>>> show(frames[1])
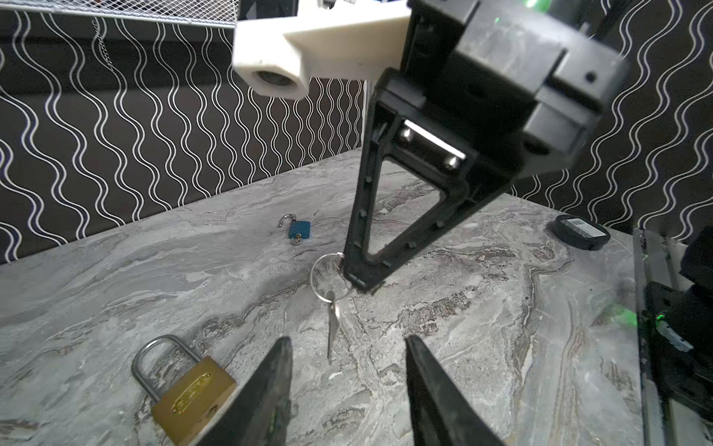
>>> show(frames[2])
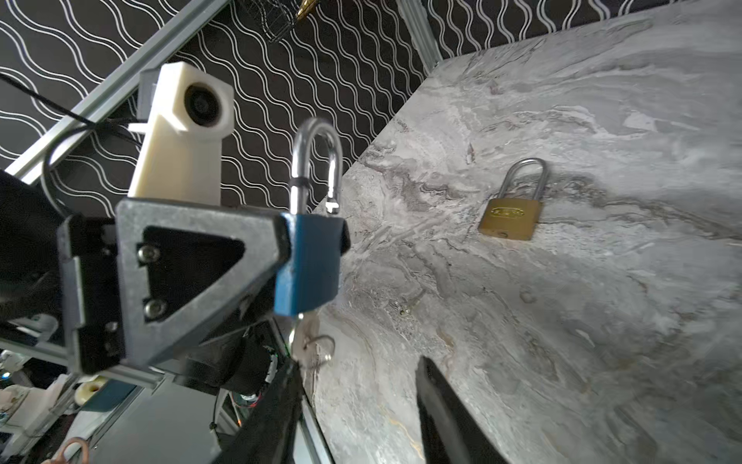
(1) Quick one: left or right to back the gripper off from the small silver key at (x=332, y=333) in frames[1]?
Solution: right
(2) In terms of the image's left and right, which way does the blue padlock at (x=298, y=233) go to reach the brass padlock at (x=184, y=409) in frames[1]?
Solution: left
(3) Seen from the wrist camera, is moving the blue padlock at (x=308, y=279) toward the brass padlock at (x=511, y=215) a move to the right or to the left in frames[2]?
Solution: right
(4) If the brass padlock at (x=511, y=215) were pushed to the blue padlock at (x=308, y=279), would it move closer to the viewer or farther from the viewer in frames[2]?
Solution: closer
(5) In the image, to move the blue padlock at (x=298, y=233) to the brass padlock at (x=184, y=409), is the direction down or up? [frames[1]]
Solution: down
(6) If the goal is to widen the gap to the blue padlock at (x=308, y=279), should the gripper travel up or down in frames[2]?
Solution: down
